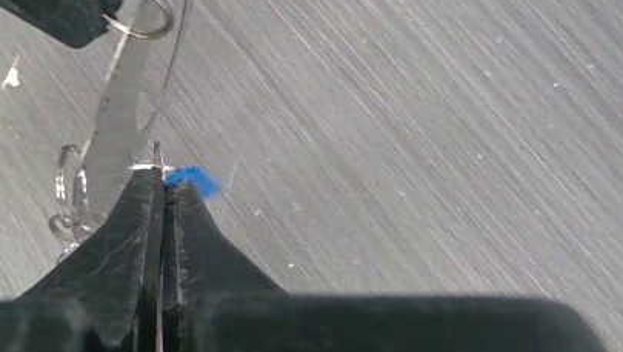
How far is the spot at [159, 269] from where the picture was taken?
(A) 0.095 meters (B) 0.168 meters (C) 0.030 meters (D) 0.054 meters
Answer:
(A)
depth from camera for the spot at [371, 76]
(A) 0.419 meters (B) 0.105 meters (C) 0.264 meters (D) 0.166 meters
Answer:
(A)
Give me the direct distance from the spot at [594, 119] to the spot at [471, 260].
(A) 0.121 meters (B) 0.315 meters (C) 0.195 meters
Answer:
(A)
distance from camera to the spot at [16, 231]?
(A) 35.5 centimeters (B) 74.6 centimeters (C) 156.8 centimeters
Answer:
(A)
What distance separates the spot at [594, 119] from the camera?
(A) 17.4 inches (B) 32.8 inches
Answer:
(A)
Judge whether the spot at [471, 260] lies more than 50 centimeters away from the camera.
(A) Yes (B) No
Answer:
(B)
